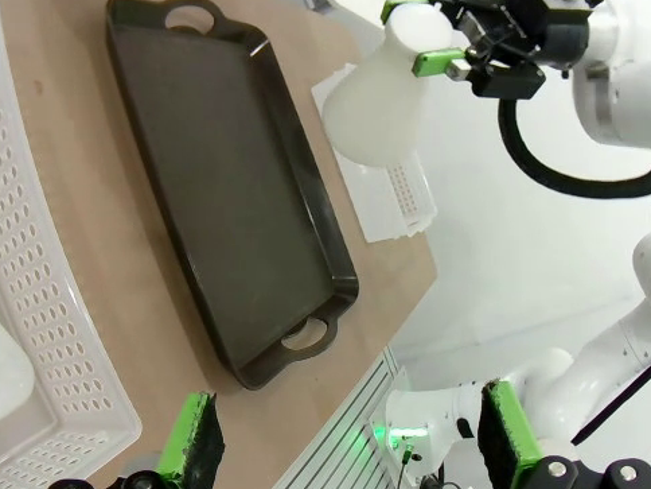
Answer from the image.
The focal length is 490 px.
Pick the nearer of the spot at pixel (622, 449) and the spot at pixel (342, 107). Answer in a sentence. Between the spot at pixel (622, 449) and the spot at pixel (342, 107), the one closer to the camera is the spot at pixel (342, 107).
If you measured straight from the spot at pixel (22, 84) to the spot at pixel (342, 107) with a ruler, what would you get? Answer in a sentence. Between the spot at pixel (22, 84) and the spot at pixel (342, 107), the distance is 0.28 meters.
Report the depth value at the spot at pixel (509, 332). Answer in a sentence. The spot at pixel (509, 332) sits 1.71 meters from the camera.
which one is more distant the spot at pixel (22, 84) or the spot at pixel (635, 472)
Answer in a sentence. Of the spot at pixel (22, 84) and the spot at pixel (635, 472), the more remote from the camera is the spot at pixel (22, 84).
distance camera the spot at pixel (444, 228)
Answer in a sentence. The spot at pixel (444, 228) sits 1.68 meters from the camera.
